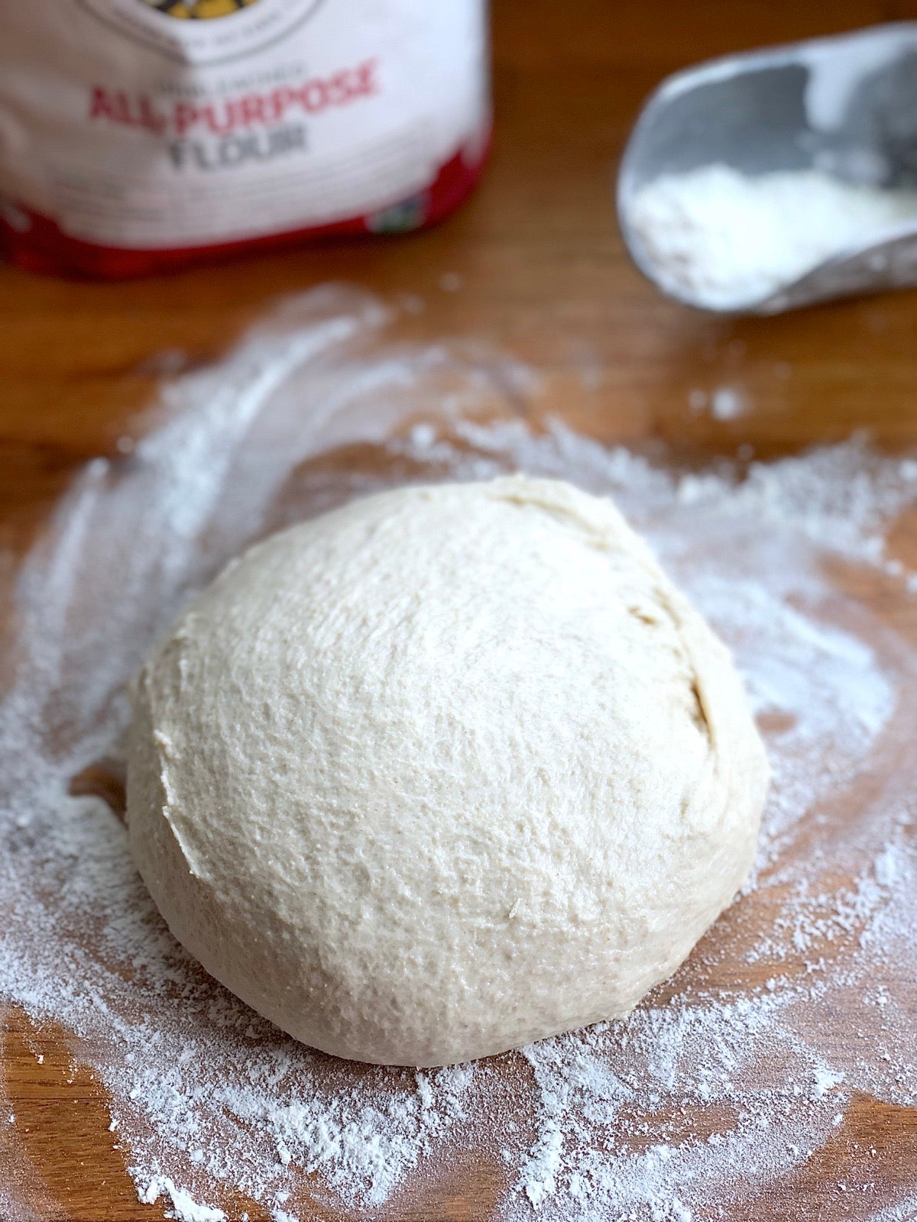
Operator: Give me the width of the round ball of dough seen at <445, 775>, please. I need it in millimeters.
Robot: 180
